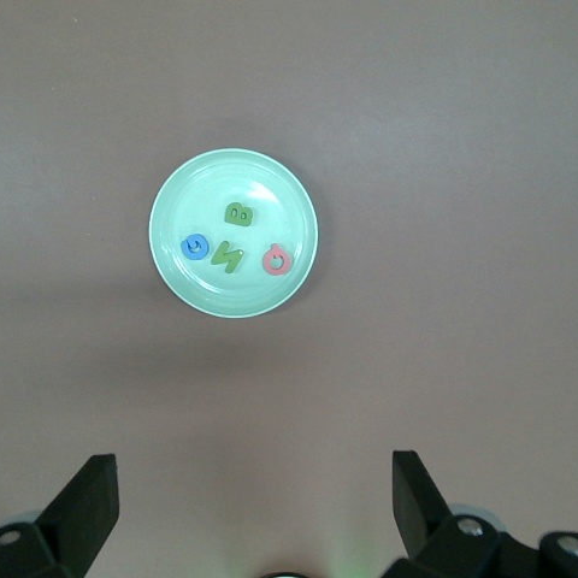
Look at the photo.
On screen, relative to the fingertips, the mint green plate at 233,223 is higher.
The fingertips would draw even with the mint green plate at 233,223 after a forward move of 16.4 inches.
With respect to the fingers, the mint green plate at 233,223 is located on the left.
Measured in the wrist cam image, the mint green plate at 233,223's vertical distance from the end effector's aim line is 3.7 inches up.
